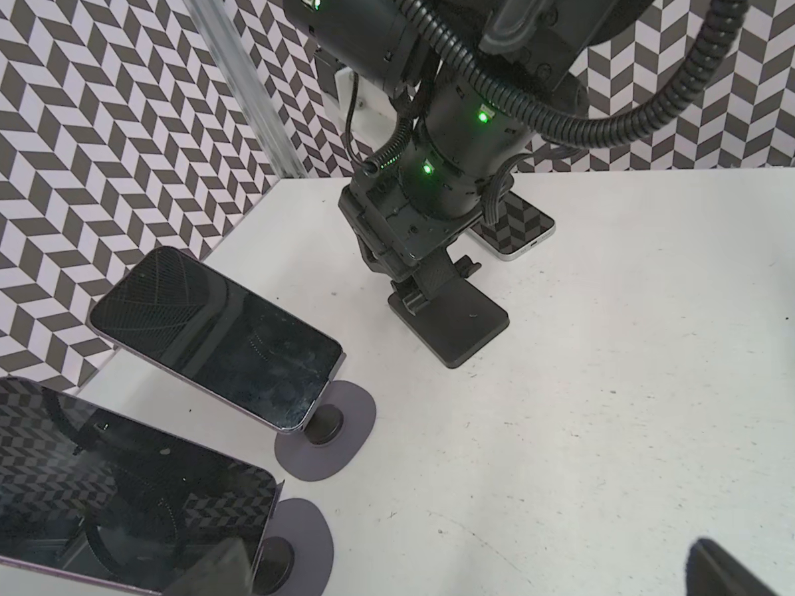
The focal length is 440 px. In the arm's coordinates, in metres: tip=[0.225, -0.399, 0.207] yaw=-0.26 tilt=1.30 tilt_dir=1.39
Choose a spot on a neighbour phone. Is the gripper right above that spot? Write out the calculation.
Neighbour phone: at (522, 226)
Where the gripper would land: below the picture
Gap right in the picture ≈ 0.031 m
Gap up in the picture ≈ 0.356 m
Picture right, in the arm's axes = (cos(yaw), sin(yaw)) = (cos(-0.26), sin(-0.26)) = (0.966, -0.257)
Picture up, in the arm's axes = (-sin(yaw), cos(yaw)) = (0.257, 0.966)
Move = gap right · picture right + gap up · picture up = 0.031 · (0.966, -0.257) + 0.356 · (0.257, 0.966) = (0.121, 0.336) m
Goal = tip + move = (0.225, -0.399) + (0.121, 0.336) = (0.346, -0.063) m
Distance to move = √(0.121² + 0.336²) = 0.357 m
Lined up (within 0.02 m)? 0.357 ≥ 0.02, so no
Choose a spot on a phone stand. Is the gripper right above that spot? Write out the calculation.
Phone stand: at (314, 450)
Where the gripper would land: below the picture
Gap right in the picture ≈ -0.162 m
Gap up in the picture ≈ 0.151 m
Picture right, in the arm's axes = (cos(yaw), sin(yaw)) = (cos(-0.26), sin(-0.26)) = (0.966, -0.257)
Picture up, in the arm's axes = (-sin(yaw), cos(yaw)) = (0.257, 0.966)
Move = gap right · picture right + gap up · picture up = -0.162 · (0.966, -0.257) + 0.151 · (0.257, 0.966) = (-0.118, 0.188) m
Goal = tip + move = (0.225, -0.399) + (-0.118, 0.188) = (0.107, -0.211) m
Distance to move = √((-0.118)² + 0.188²) = 0.222 m
Lined up (within 0.02 m)? 0.222 ≥ 0.02, so no
